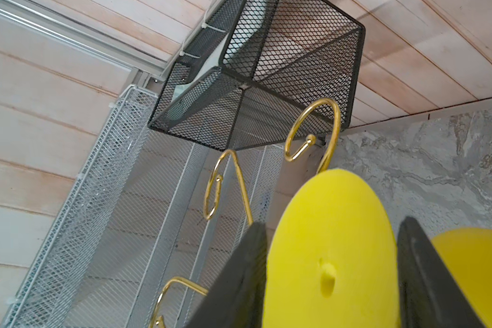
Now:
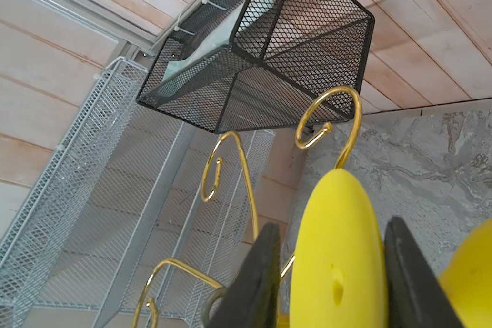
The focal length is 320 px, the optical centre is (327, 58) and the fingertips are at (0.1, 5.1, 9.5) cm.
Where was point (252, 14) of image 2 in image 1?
[240, 35]
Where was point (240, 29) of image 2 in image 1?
[229, 51]
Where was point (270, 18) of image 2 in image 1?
[259, 37]
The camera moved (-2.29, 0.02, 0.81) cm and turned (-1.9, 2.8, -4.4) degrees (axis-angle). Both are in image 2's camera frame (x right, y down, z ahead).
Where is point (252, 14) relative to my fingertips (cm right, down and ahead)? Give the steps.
In image 1: (240, 35)
Lens distortion: small
Corrected for the turn = (240, 35) rotated by (1.9, -2.8, 4.4) degrees = (225, 17)
Shift in x = 225 - 252 = -27 px
Pixels from centre = 225 - 327 = -102 px
Depth = (focal length * move right - pixels from centre * move ahead) / shift = (320 * (-2.29) - (-102) * 0.81) / (-27) = (-732.8 - (-82.62)) / (-27) = -650.18 / (-27) = 24.1 cm
Right of the camera ~ -5.7 cm
Down from the camera ~ -3.1 cm
From the fingertips = (right, down, depth) - fingertips = (-5.7, -3.1, 24.1) - (0.1, 5.1, 9.5) = (-5.8, -8.2, 14.6) cm
Would the fingertips close on that exact spot? no
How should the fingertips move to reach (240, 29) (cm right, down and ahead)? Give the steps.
In image 1: (229, 51)
Lens distortion: small
Corrected for the turn = (229, 51) rotated by (1.9, -2.8, 4.4) degrees = (213, 32)
Shift in x = 213 - 240 = -27 px
Pixels from centre = 213 - 327 = -114 px
Depth = (focal length * move right - pixels from centre * move ahead) / shift = (320 * (-2.29) - (-114) * 0.81) / (-27) = (-732.8 - (-92.34)) / (-27) = -640.46 / (-27) = 23.7 cm
Right of the camera ~ -6.4 cm
Down from the camera ~ -2.0 cm
From the fingertips = (right, down, depth) - fingertips = (-6.4, -2.0, 23.7) - (0.1, 5.1, 9.5) = (-6.5, -7.1, 14.2) cm
Would the fingertips close on that exact spot? no
